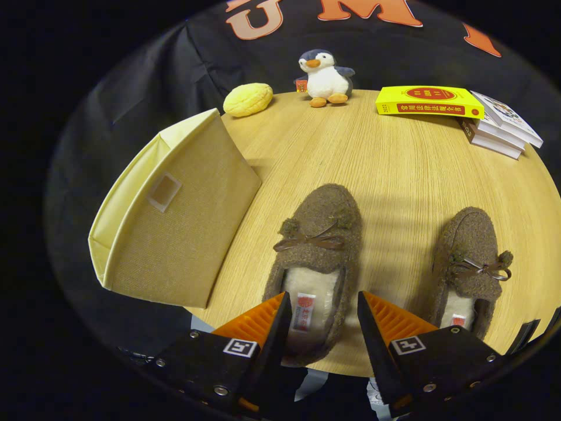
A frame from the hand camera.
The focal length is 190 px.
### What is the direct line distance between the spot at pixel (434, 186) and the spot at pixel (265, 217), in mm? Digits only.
271

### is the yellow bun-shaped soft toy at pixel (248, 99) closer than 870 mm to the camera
Yes.

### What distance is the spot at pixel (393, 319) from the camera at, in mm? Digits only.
78

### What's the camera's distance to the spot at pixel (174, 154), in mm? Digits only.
174

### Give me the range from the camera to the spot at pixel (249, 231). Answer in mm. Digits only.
292

